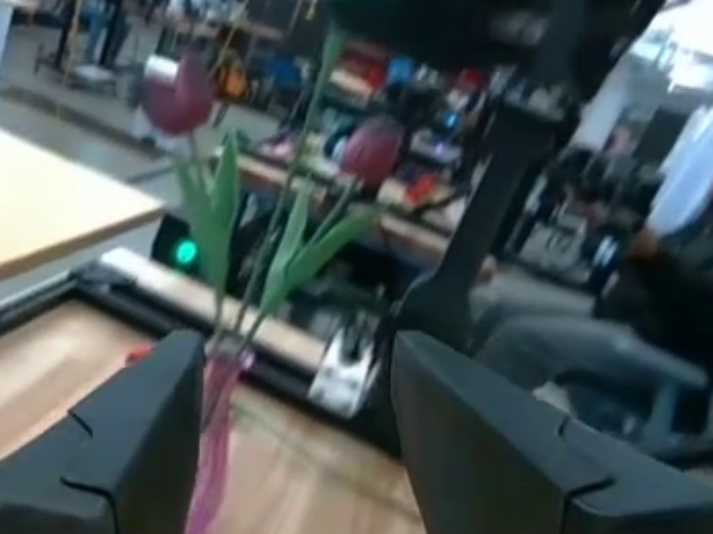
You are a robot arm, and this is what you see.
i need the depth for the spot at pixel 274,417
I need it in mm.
666 mm.
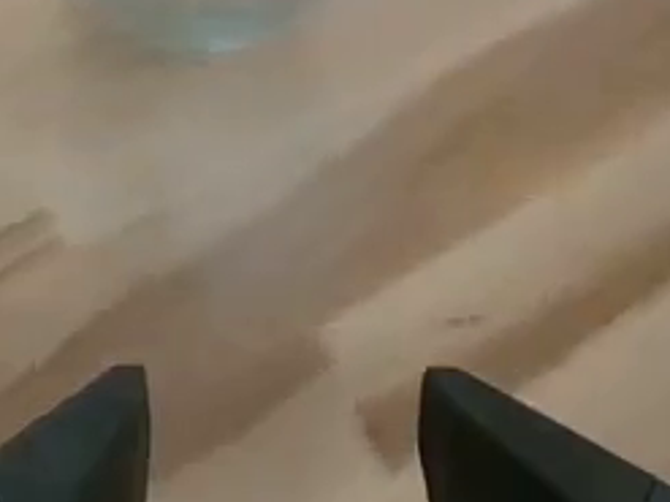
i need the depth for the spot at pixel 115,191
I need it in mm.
211 mm.
